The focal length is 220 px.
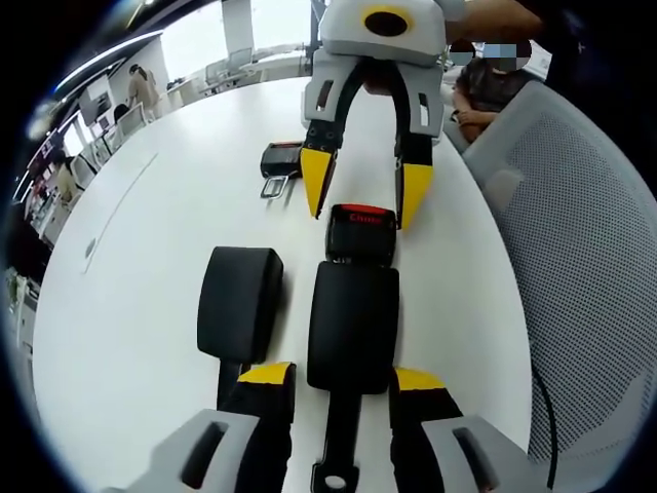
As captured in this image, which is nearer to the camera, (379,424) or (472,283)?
(379,424)

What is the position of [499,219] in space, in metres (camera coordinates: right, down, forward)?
(0.199, -0.051, 0.207)

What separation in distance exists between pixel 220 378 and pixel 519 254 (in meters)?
0.291

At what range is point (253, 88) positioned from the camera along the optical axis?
1.421 feet

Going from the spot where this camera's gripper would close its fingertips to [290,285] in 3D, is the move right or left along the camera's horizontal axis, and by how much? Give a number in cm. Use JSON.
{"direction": "left", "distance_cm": 3.8}

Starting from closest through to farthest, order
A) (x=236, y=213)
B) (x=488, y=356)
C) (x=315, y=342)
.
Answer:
(x=315, y=342), (x=488, y=356), (x=236, y=213)

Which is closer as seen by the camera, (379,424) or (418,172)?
(379,424)

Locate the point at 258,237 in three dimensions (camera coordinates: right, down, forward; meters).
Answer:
(-0.067, -0.020, 0.178)

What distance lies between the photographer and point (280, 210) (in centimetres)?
19.3

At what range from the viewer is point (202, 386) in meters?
0.117

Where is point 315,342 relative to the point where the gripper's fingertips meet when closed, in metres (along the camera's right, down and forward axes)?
(-0.014, -0.017, -0.012)

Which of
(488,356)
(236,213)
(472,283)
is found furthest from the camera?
(236,213)

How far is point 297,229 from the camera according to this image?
0.182 meters

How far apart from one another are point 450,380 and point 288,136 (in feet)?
1.081

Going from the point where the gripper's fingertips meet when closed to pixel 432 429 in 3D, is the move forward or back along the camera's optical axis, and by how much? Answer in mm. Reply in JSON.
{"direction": "back", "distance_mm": 68}

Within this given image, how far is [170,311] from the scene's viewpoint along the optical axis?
0.468 ft

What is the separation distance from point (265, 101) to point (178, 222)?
1.135 ft

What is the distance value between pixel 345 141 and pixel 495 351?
285mm

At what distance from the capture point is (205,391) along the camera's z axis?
0.115 m

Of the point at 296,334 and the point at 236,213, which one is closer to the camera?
the point at 296,334

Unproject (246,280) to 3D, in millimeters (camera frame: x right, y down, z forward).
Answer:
(-56, 13, 127)

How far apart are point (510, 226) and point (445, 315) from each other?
15.1cm

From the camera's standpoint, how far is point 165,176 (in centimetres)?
23.6

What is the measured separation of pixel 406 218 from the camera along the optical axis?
150 millimetres

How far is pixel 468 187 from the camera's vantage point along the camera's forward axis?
0.218 meters

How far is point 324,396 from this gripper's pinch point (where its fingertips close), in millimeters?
31

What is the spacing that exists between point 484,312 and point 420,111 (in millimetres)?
164
